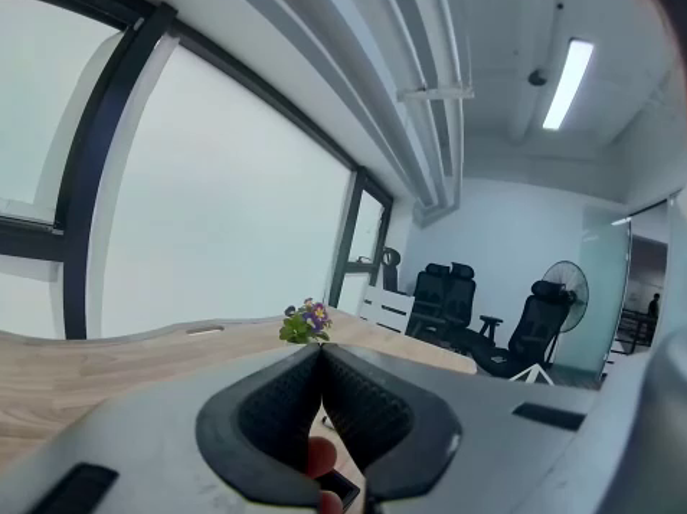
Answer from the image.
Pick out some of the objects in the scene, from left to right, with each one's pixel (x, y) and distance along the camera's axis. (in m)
purple flower plant: [306, 323], 0.514 m
black office chair: [425, 321], 1.365 m
black office chair: [463, 339], 1.794 m

